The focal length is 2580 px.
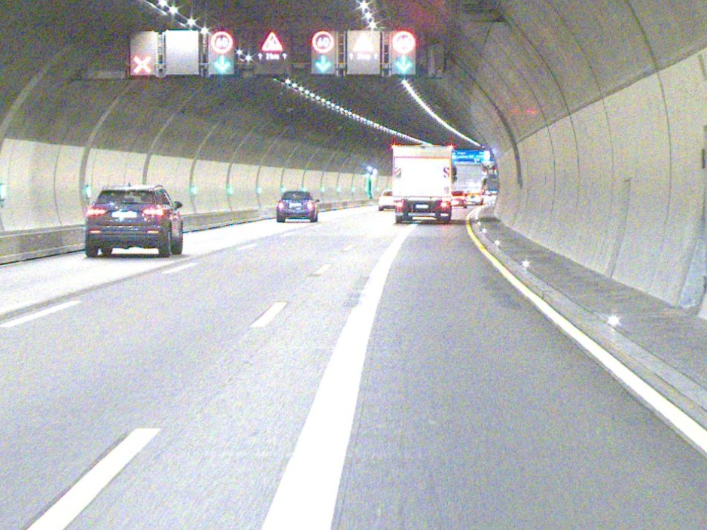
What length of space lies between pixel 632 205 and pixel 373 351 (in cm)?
2178

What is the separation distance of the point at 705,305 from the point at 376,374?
941 centimetres

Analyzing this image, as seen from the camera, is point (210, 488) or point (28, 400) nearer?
point (210, 488)

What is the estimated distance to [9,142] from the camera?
3137 inches

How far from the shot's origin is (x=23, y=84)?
253 feet

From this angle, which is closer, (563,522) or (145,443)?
(563,522)

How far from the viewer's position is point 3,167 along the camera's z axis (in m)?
78.9

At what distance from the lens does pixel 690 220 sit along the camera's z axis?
1337 inches

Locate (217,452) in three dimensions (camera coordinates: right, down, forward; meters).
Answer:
(-0.79, 1.08, 14.96)

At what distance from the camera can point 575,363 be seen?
21.9 m

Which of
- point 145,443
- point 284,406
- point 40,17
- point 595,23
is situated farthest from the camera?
point 40,17

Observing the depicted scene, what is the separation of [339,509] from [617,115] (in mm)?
35751

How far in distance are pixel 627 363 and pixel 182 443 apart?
7554 millimetres

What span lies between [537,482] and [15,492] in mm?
2667

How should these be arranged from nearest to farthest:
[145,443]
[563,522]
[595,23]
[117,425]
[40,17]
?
[563,522] → [145,443] → [117,425] → [595,23] → [40,17]

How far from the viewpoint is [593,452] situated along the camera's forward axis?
1486 cm

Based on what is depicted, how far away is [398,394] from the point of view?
1886 cm

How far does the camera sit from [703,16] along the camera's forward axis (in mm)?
29878

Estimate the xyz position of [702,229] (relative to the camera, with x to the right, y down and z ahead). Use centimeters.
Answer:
(438, -44, 3230)

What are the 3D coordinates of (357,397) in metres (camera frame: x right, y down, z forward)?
(0.03, 0.95, 18.62)

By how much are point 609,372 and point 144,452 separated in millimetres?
6976

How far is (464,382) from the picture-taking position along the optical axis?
19.8 metres

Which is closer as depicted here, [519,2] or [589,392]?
[589,392]
